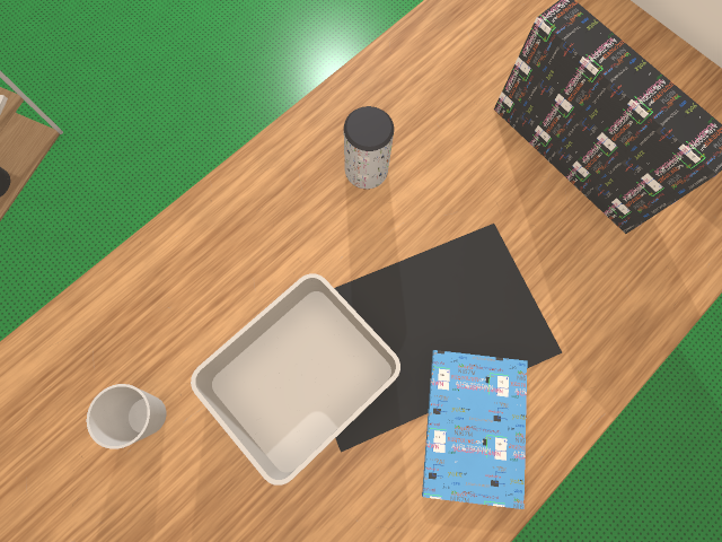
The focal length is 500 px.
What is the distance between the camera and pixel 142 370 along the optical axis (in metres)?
0.68

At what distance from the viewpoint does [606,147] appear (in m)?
0.66

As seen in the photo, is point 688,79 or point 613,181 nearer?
point 613,181

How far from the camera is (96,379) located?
2.209 feet

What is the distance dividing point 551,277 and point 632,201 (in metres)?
0.15

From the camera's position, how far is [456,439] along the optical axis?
0.65 metres

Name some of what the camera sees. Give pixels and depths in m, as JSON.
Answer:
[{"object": "can", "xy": [368, 146], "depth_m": 0.640}, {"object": "cup", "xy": [124, 416], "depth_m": 0.649}, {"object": "box", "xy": [608, 117], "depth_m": 0.626}, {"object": "bin", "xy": [295, 377], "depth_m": 0.674}]

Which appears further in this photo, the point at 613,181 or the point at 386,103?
the point at 386,103

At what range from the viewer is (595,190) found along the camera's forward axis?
0.73 metres

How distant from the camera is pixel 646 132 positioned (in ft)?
1.95

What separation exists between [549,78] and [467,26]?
0.25 metres

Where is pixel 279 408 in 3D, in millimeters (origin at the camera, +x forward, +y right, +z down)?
(663, -109, 182)

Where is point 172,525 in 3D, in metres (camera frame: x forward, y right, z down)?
(0.626, -0.237, 0.319)

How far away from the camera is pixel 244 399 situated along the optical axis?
0.67 metres

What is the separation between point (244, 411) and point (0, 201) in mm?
1250

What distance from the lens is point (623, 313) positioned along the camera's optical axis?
27.99 inches

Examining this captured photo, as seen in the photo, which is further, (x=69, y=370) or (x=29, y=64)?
(x=29, y=64)

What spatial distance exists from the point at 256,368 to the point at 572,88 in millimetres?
553
